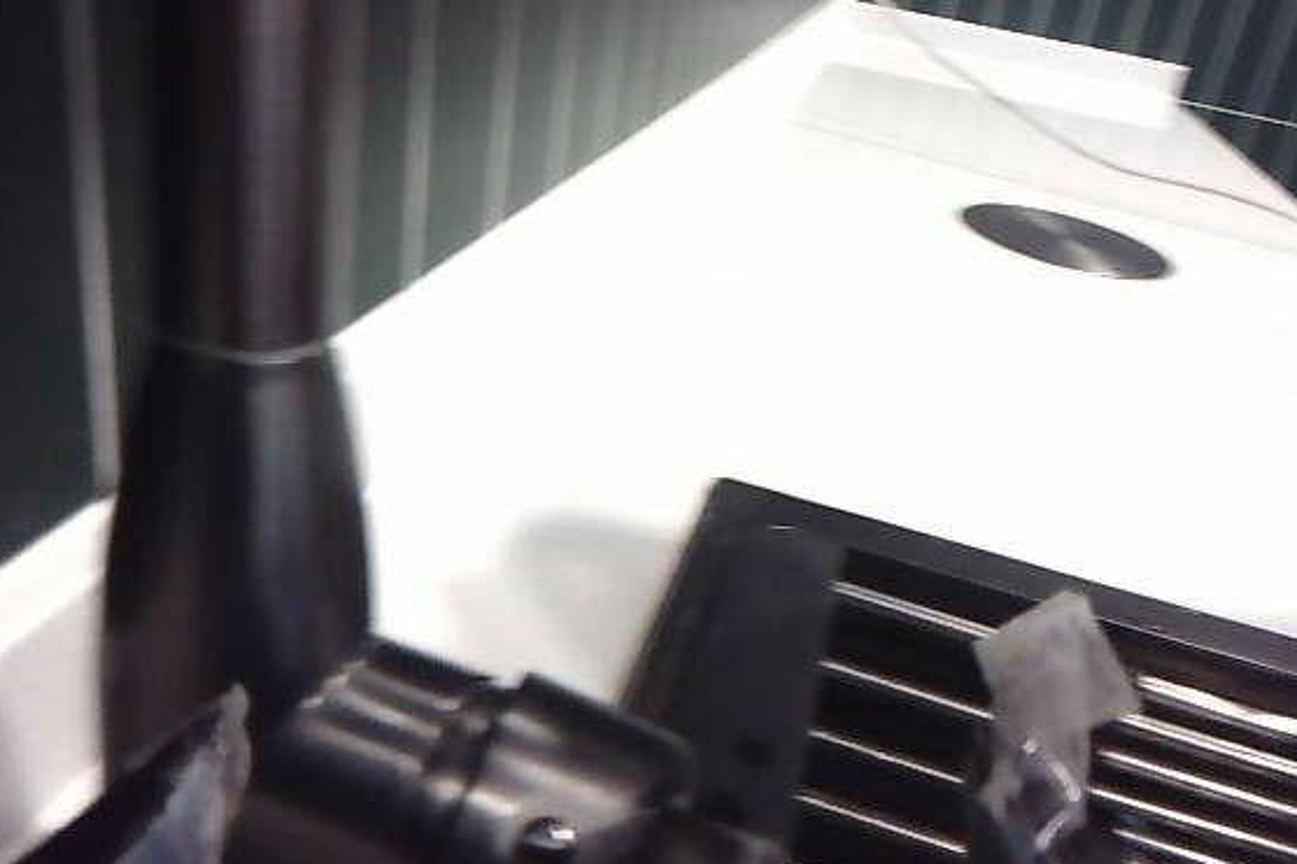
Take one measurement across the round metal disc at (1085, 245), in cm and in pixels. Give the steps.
Real size ≈ 16.1 cm
Endpoints: (962, 215), (1167, 266)
Size in pixels = √((1167 − 962)² + (266 − 215)²) = 211 px
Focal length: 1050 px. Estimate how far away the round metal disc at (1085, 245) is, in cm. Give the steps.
Distance from the camera = focal length × real size ÷ size in pixels = 1050 × 16.1 ÷ 211 = 80.1 cm
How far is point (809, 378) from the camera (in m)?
0.520
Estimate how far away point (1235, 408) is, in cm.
58.4
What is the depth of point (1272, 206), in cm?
111.6
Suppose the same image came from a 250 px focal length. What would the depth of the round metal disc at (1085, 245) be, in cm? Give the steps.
Distance from the camera = focal length × real size ÷ size in pixels = 250 × 16.1 ÷ 211 = 19.1 cm
